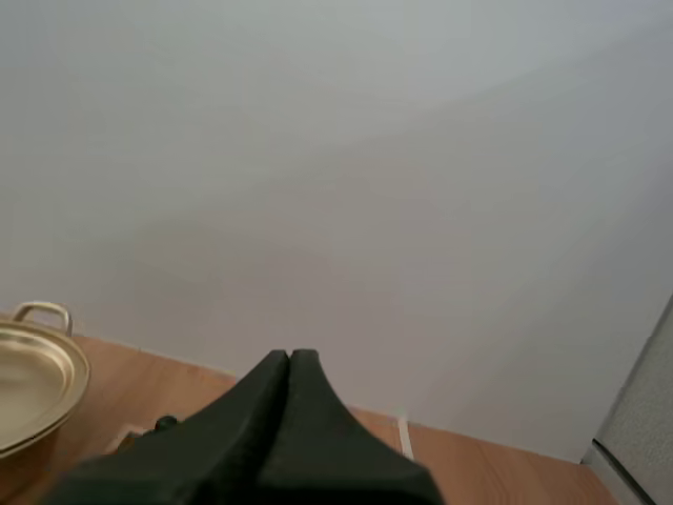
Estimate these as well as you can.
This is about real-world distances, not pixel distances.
- measured distance the point at (245, 177) to the point at (649, 301): 50.5 cm
- depth at the point at (245, 177): 45.5 cm
- the point at (649, 301) vs the point at (464, 82) depth delta: 6.6 cm
- range the point at (519, 350) to the point at (632, 364): 14.9 cm
- less depth (the point at (632, 364) vs the point at (519, 98)): the point at (519, 98)
